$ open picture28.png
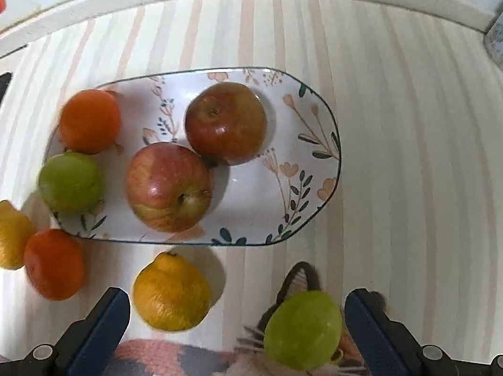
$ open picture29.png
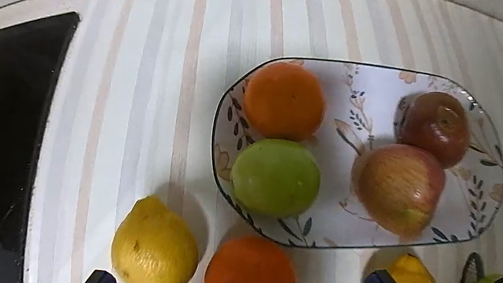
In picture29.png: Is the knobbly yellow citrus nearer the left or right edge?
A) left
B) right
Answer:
B) right
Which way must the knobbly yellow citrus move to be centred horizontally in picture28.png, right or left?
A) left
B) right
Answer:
B) right
